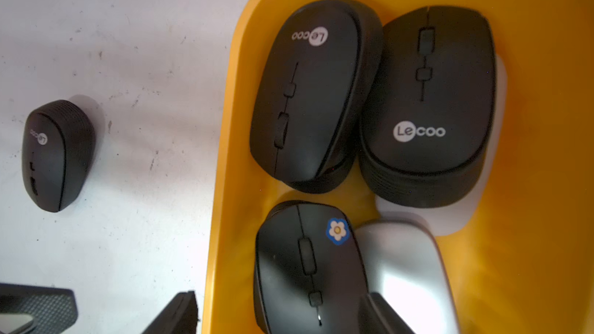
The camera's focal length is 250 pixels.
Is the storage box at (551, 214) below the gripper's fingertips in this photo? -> No.
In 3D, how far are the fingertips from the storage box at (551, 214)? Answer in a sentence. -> The gap between the jaw tips and the storage box at (551, 214) is about 0.126 m.
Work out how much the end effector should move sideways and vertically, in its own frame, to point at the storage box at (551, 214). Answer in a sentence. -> The alignment correction needed for the storage box at (551, 214) in the gripper's own frame is 0.121 m to the right and 0.020 m up.
